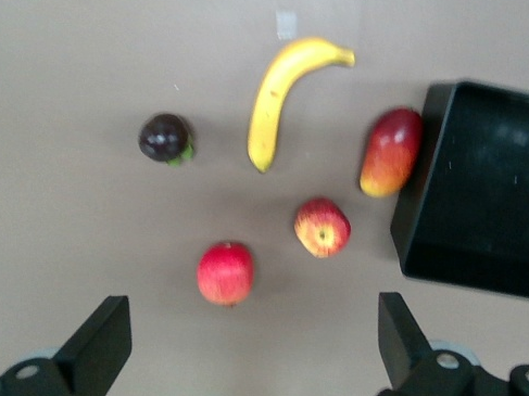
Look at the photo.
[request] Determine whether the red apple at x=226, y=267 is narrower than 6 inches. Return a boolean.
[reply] true
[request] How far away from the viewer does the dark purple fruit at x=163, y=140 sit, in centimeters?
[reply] 50.4
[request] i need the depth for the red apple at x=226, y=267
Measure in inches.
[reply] 21.1
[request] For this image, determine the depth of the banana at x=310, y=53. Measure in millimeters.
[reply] 496
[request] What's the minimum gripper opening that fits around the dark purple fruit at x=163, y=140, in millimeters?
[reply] 59
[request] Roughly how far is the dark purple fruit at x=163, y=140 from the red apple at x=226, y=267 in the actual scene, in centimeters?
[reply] 17.9
